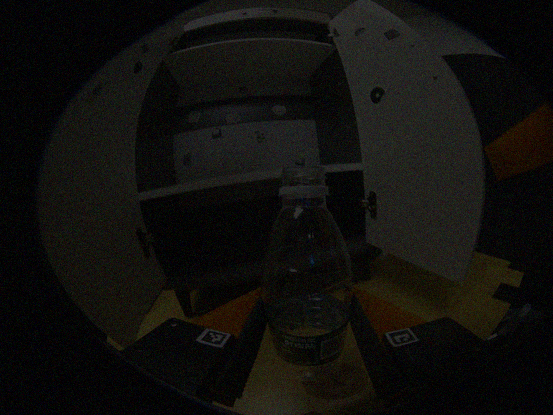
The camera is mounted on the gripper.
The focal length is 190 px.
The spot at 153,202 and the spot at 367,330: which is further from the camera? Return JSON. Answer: {"result": "spot at 153,202"}
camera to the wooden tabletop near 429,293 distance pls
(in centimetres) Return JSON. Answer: {"result_cm": 27.1}
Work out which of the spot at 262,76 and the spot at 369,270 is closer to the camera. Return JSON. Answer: {"result": "spot at 369,270"}
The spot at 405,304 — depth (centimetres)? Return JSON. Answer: {"result_cm": 27.6}
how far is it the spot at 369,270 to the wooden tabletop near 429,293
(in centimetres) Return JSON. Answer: {"result_cm": 18.2}
